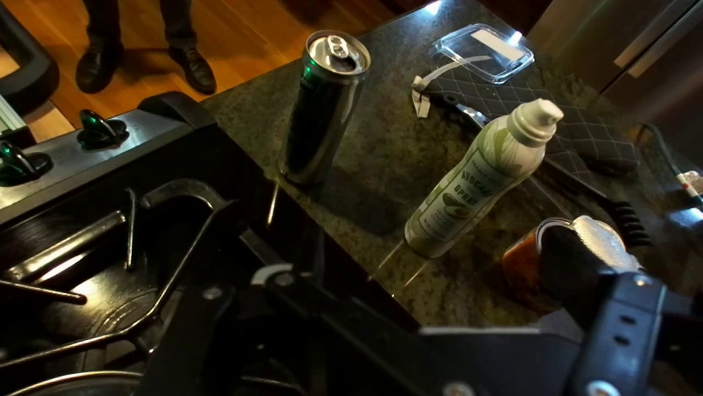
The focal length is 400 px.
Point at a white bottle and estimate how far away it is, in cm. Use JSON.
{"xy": [467, 192], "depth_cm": 34.8}
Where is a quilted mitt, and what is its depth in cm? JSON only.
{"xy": [576, 127], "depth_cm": 62.4}
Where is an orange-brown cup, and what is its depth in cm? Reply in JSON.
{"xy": [522, 258], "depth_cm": 44.0}
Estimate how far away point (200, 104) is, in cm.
45.4
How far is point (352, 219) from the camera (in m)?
0.440
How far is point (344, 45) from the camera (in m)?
0.332
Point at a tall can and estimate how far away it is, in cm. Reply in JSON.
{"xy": [324, 109], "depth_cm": 34.4}
